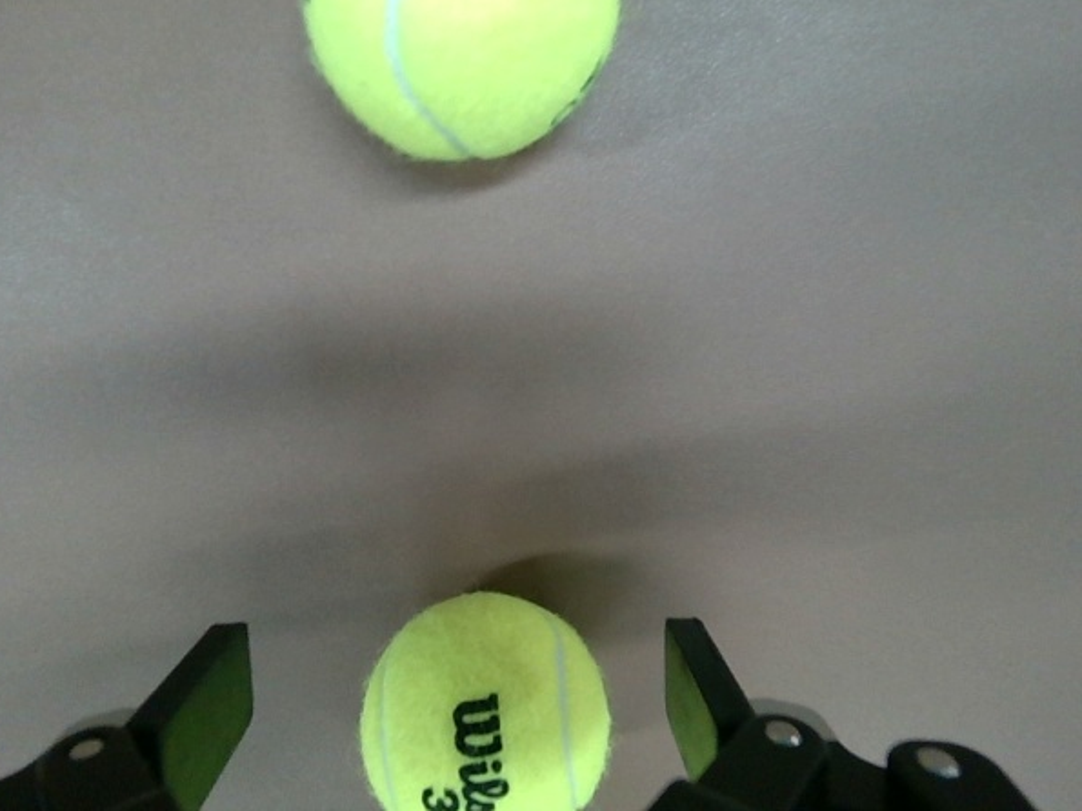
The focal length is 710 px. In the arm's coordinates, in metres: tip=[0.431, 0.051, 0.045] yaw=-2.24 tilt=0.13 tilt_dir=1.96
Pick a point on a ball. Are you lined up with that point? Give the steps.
Ball: at (486, 706)
Where the gripper would land: (477, 535)
Gap right in the image: about 0.005 m
Gap up in the image: about -0.028 m
Image right, in the arm's axes = (cos(yaw), sin(yaw)) = (cos(-2.24), sin(-2.24)) = (-0.620, -0.784)
Image up, in the arm's axes = (-sin(yaw), cos(yaw)) = (0.784, -0.620)
Move = gap right * image right + gap up * image up = 0.005 * (-0.620, -0.784) + (-0.028) * (0.784, -0.620) = (-0.025, 0.013) m
Goal = tip + move = (0.431, 0.051) + (-0.025, 0.013) = (0.406, 0.064) m
Length of the move = sqrt((-0.025)^2 + 0.013^2) = 0.028 m
Lined up (within 0.02 m)? 0.028 >= 0.02, so no
